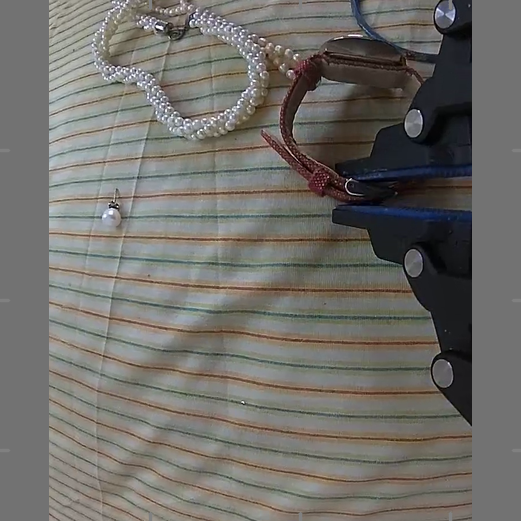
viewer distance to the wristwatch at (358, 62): 10.0 cm
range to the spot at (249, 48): 13.0 cm
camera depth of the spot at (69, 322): 15.6 cm
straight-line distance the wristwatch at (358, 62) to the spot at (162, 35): 10.8 cm
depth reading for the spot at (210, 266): 13.6 cm
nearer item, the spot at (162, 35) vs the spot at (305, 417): the spot at (305, 417)
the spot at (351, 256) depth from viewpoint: 12.2 cm
